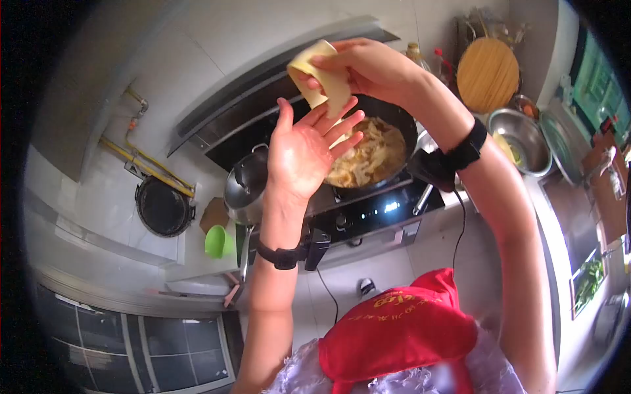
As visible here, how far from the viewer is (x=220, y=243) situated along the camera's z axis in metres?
0.776

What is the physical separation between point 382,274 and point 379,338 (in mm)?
1226

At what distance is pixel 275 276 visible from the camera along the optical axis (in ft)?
0.921

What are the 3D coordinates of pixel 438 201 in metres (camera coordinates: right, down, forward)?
(0.399, -0.019, 0.693)

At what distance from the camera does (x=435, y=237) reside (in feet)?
4.108

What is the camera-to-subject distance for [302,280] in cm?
146.2

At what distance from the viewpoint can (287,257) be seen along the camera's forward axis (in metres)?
0.277

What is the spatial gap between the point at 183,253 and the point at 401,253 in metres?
1.409

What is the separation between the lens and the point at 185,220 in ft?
3.207

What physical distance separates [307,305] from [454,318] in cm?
131.2

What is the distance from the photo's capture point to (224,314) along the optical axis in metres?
1.613

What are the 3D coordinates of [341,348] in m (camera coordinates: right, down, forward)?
(0.012, 0.194, 0.226)

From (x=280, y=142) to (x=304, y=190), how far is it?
0.218ft

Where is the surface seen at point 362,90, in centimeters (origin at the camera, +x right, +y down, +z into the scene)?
(3.9, -15.0, 23.1)

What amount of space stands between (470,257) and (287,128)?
7.135 feet

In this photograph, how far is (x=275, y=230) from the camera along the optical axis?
0.259 meters

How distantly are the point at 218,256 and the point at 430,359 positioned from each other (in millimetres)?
855

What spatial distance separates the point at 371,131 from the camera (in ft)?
2.390
